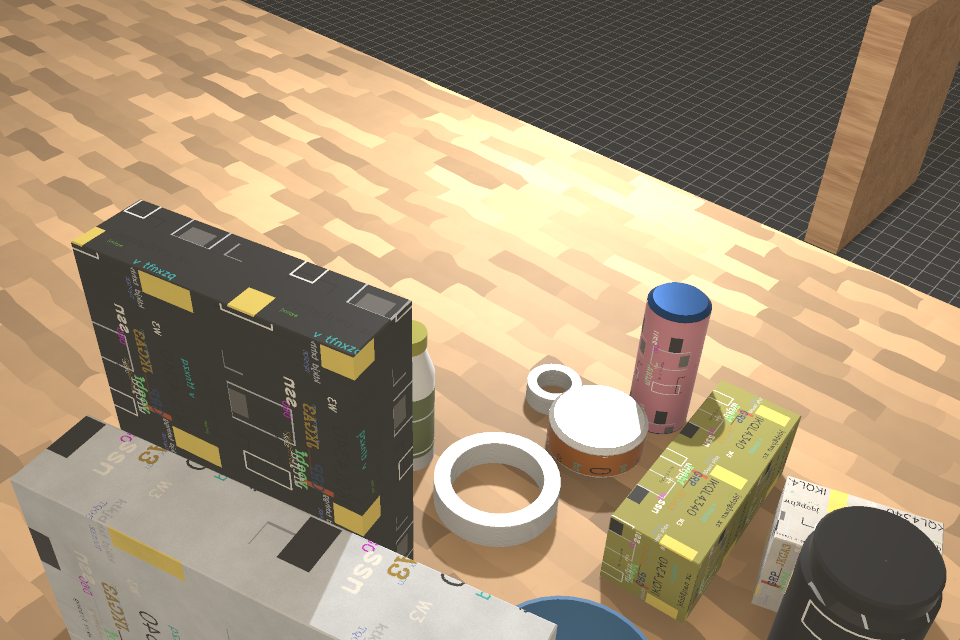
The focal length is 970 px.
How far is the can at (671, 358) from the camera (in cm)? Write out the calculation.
Real size ≈ 5.1 cm
Edge pixels: (638, 351), (698, 365)
Size in the image = √((698 − 638)² + (365 − 351)²) = 62 px
Distance from the camera = focal length × real size ÷ size in the image = 970 × 5.1 ÷ 62 = 79.8 cm
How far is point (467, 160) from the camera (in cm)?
123.7
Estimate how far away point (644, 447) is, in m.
0.83
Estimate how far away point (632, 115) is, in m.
2.69
